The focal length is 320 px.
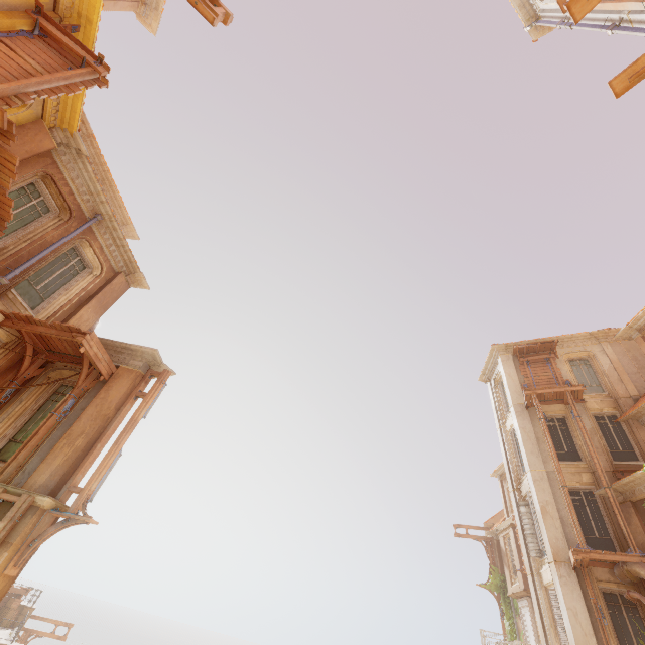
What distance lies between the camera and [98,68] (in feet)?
24.6

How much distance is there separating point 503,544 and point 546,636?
13.1 metres

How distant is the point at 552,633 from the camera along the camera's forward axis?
13.8m

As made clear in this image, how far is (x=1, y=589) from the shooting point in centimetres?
677

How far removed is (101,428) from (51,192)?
7633 mm

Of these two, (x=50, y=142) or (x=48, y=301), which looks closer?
(x=50, y=142)

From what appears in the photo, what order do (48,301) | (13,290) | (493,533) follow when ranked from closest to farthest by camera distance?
(13,290), (48,301), (493,533)

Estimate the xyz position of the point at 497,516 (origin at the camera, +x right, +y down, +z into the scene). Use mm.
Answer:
(15834, 17568, 29203)

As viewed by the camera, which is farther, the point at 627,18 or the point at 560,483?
the point at 560,483

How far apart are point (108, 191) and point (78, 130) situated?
6.30 metres

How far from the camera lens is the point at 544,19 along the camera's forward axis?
520 inches

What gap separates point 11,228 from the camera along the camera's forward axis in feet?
31.3

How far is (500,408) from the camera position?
2158 cm

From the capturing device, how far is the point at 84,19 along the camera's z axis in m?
7.92

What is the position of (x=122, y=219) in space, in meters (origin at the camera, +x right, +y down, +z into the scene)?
(-10.27, -5.31, 16.56)

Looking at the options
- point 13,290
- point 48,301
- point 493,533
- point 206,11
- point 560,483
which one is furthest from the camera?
point 493,533

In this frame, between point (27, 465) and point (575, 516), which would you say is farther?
point (575, 516)

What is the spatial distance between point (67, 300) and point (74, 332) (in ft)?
9.33

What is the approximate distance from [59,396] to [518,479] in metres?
21.9

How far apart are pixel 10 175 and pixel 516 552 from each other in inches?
1307

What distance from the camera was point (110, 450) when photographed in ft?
28.2

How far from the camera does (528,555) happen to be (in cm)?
1603

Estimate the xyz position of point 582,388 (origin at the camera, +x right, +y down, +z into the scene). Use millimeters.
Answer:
(13491, 3432, 16766)
